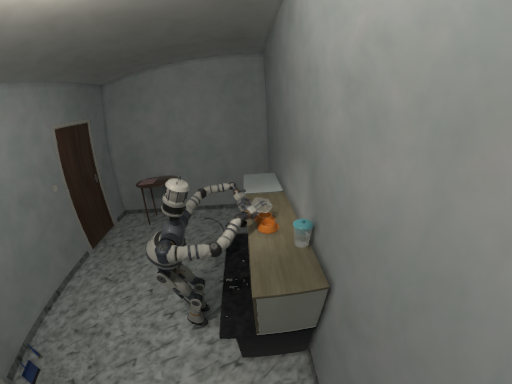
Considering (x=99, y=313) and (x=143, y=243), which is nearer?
(x=99, y=313)

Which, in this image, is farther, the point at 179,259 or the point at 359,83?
the point at 179,259

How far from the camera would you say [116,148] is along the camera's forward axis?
303.7cm

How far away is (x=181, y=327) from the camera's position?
4.702ft

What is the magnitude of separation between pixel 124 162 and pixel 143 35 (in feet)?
8.18

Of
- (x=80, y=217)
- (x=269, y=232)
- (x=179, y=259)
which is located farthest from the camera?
(x=80, y=217)

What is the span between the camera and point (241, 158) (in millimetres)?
3313

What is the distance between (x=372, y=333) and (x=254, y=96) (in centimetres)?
320.8

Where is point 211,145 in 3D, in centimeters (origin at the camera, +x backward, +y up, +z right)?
(-319.0, 78.0, -74.7)

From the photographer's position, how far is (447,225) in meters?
0.25

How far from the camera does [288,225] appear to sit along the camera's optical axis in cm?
139.4

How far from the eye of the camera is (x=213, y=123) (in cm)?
305.0

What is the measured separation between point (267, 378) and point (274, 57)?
9.768 feet

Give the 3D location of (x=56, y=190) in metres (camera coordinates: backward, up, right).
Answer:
(-1.699, 0.020, -2.716)

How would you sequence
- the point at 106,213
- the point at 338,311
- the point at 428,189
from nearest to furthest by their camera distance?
the point at 428,189, the point at 338,311, the point at 106,213

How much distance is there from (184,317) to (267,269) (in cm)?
121.6

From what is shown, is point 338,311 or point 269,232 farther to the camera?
point 269,232

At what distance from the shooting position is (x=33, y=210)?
4.152ft

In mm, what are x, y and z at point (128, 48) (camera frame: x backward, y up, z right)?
(-1527, 1679, -1491)

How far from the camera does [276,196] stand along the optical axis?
1868mm

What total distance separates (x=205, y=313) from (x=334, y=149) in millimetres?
1782

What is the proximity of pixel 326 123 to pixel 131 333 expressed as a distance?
229.0cm

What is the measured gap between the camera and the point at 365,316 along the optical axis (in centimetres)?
52.8
